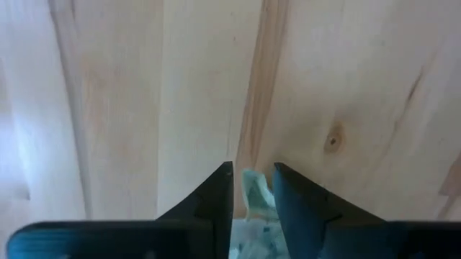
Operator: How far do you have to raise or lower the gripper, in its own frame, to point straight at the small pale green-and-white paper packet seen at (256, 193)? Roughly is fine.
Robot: 0.02 m down
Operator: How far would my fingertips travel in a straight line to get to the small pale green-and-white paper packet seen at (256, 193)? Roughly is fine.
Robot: approx. 0.03 m
